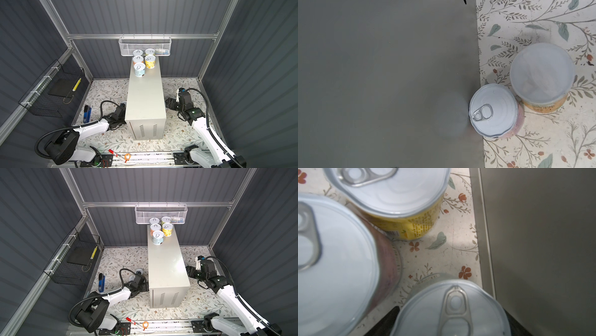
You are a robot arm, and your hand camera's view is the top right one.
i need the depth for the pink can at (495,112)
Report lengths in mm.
247 millimetres
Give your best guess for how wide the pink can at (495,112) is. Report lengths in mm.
74 millimetres
